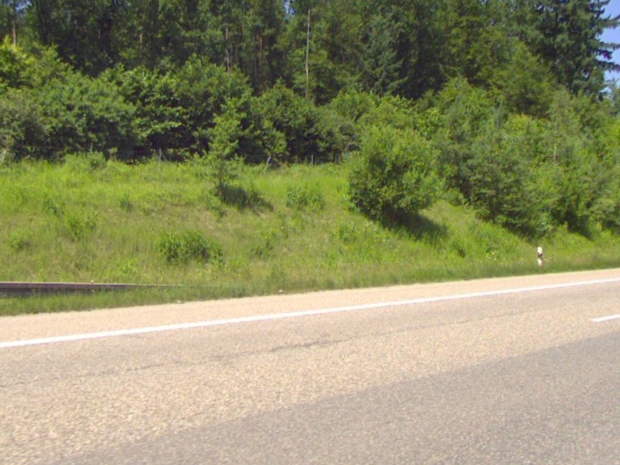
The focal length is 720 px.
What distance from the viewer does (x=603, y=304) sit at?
631 inches

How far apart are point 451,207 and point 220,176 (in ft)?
40.7

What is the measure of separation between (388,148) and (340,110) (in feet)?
59.4

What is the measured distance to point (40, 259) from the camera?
17091 mm

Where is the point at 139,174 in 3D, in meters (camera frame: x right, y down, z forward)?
(-6.35, -2.11, 26.35)

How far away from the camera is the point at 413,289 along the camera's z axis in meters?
19.0

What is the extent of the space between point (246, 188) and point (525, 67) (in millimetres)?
63345

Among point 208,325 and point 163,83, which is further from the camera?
point 163,83

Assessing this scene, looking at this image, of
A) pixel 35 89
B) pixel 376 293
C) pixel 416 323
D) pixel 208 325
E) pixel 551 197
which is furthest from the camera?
pixel 551 197

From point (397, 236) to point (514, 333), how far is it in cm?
1935

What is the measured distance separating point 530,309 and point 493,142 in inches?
1026

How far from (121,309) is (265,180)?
1673 cm

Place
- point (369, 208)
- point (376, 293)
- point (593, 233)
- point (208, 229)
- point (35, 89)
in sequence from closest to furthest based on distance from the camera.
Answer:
point (376, 293) → point (208, 229) → point (35, 89) → point (369, 208) → point (593, 233)

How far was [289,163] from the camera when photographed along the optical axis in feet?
129

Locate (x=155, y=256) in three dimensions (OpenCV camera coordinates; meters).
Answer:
(-4.28, 0.63, 19.58)

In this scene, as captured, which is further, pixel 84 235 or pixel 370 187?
pixel 370 187

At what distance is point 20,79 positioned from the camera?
30.3 m

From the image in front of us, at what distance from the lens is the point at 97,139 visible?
29.7 metres

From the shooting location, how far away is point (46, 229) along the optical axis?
18025 mm

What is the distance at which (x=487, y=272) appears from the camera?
25.5m

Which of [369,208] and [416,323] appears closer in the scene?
[416,323]

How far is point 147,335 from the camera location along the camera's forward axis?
33.0 feet

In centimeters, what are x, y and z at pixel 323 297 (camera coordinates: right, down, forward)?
(25, 140, 1633)
